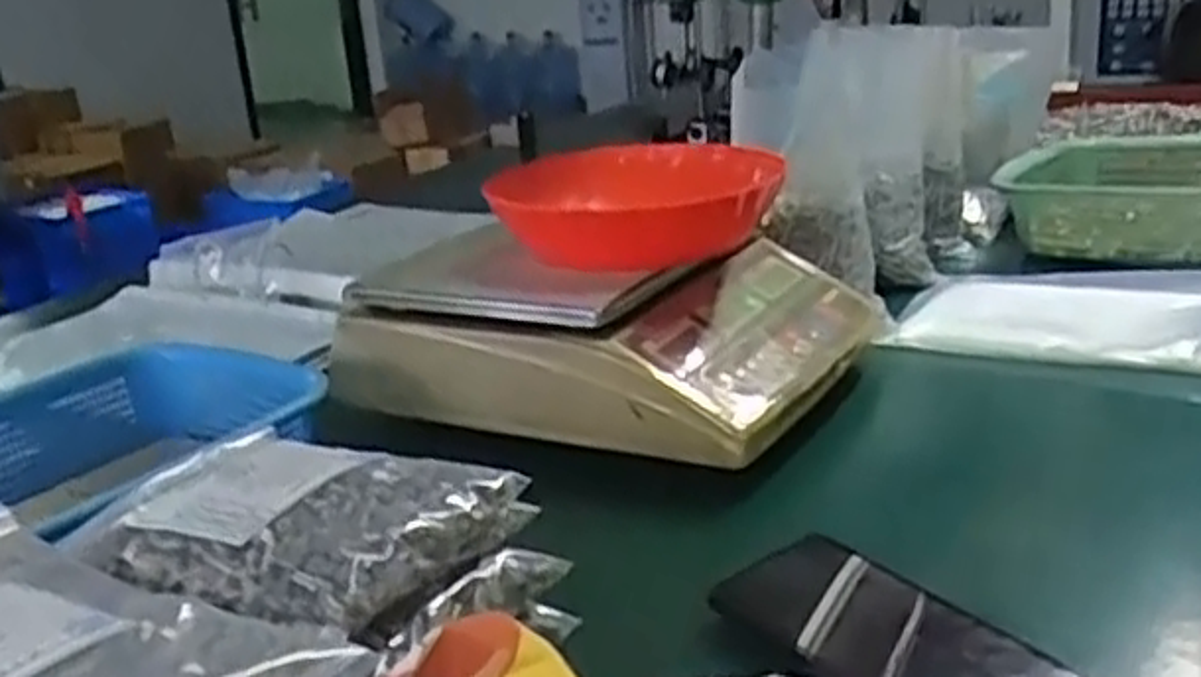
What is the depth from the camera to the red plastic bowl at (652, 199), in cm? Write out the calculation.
Edges: (481, 188), (781, 188)
Physical size across the line of sight: about 22.1 cm
Size in the image = 781 - 481 = 300 px
Focal length: about 1190 px
Distance = focal length * physical size / size in the image = 1190 * 22.1 / 300 = 87.7 cm
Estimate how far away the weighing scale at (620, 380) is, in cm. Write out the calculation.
Edges: (331, 390), (879, 327)
Physical size across the line of sight: about 40.9 cm
Size in the image = sqrt((879 - 331)^2 + (390 - 327)^2) = 552 px
Distance = focal length * physical size / size in the image = 1190 * 40.9 / 552 = 88.2 cm
